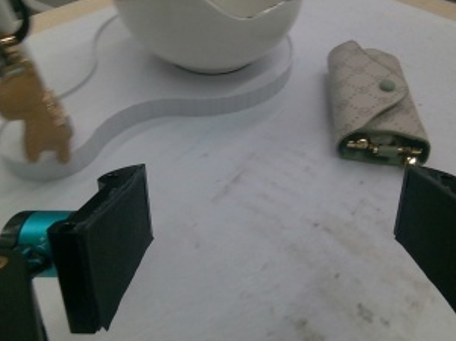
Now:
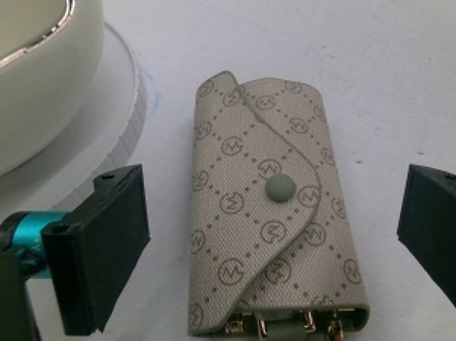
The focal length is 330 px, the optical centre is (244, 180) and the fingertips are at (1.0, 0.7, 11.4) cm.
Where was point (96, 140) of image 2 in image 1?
[265, 72]
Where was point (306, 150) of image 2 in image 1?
[397, 79]
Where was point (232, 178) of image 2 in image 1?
[360, 81]
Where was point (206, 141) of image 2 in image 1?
[342, 69]
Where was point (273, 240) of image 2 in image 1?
[385, 103]
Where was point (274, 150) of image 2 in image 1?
[382, 72]
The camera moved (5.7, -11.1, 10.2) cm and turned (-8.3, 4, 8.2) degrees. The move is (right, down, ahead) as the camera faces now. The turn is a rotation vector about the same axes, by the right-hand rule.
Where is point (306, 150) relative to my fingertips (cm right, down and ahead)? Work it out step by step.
Same point in image 1: (397, 79)
Lens distortion: small
With the camera's turn undone = (397, 79) rotated by (8.3, -4, -8.2) degrees = (359, 7)
Shift in y = 7 − 150 = -143 px
Pixels from centre = 7 − 180 = -173 px
Depth = (focal length × move down − pixels from centre × move ahead) ÷ shift = (330 × (-11.1) − (-173) × 10.2) ÷ (-143) = (-3663 − (-1764.6)) ÷ (-143) = -1898.4 ÷ (-143) = 13.3 cm
Right of the camera = (x − centre x) × depth ÷ focal length = (306 − 244) × 13.3 ÷ 330 = 2.5 cm
Down from the camera = (y − centre y) × depth ÷ focal length = (150 − 180) × 13.3 ÷ 330 = -1.2 cm
From the fingertips = (right, down, depth) − fingertips = (2.5, -1.2, 13.3) − (1.0, 0.7, 11.4) = (1.5, -1.9, 1.9) cm
Would the fingertips close on that exact spot? no
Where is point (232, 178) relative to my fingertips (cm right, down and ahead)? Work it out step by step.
Same point in image 1: (360, 81)
Lens distortion: small
With the camera's turn undone = (360, 81) rotated by (8.3, -4, -8.2) degrees = (322, 14)
Shift in y = 14 − 178 = -164 px
Pixels from centre = 14 − 180 = -166 px
Depth = (focal length × move down − pixels from centre × move ahead) ÷ shift = (330 × (-11.1) − (-166) × 10.2) ÷ (-164) = (-3663 − (-1693.2)) ÷ (-164) = -1969.8 ÷ (-164) = 12.0 cm
Right of the camera = (x − centre x) × depth ÷ focal length = (232 − 244) × 12.0 ÷ 330 = -0.4 cm
Down from the camera = (y − centre y) × depth ÷ focal length = (178 − 180) × 12.0 ÷ 330 = -0.1 cm
From the fingertips = (right, down, depth) − fingertips = (-0.4, -0.1, 12.0) − (1.0, 0.7, 11.4) = (-1.4, -0.8, 0.6) cm
Would the fingertips close on that exact spot? maybe
